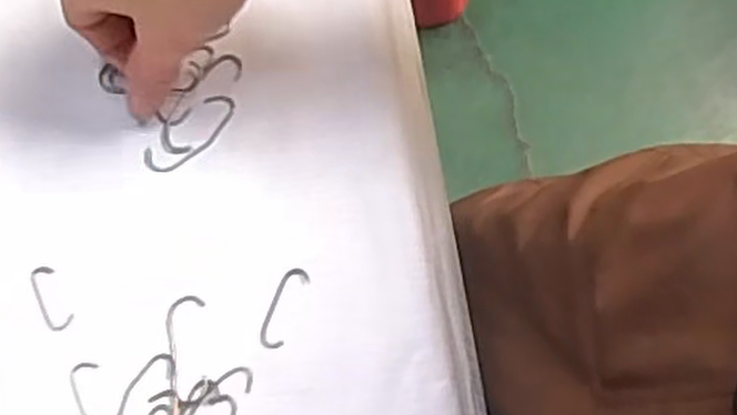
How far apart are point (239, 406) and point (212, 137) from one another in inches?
4.66

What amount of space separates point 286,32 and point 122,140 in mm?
88

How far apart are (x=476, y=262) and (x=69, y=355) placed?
309 mm

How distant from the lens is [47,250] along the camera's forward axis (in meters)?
0.370

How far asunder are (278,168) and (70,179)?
8.8cm

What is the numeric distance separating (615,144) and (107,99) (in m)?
0.974

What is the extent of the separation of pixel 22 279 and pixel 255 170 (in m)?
0.104

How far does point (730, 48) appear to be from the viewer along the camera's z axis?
1343 mm

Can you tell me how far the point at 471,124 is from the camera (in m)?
1.281

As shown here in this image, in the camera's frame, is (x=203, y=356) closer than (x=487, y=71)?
Yes

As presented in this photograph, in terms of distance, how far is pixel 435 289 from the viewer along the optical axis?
362 mm

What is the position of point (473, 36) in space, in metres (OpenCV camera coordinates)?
(0.161, -0.260, 1.328)

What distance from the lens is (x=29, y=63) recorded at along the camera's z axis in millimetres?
400

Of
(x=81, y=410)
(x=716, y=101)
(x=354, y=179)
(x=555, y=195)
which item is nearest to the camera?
(x=81, y=410)

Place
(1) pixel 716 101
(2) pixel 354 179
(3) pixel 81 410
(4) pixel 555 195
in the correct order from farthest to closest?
(1) pixel 716 101 > (4) pixel 555 195 > (2) pixel 354 179 > (3) pixel 81 410

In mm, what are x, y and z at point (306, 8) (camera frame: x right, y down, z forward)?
(-28, -92, 409)

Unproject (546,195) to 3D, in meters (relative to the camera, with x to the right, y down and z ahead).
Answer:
(0.115, -0.007, 0.554)

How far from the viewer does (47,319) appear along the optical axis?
1.179 ft

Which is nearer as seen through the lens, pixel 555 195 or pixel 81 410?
pixel 81 410

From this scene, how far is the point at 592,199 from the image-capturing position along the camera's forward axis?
51.4 centimetres

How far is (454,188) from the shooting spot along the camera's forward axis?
4.048ft

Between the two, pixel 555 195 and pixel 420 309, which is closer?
pixel 420 309

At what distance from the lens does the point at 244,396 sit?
1.131 feet
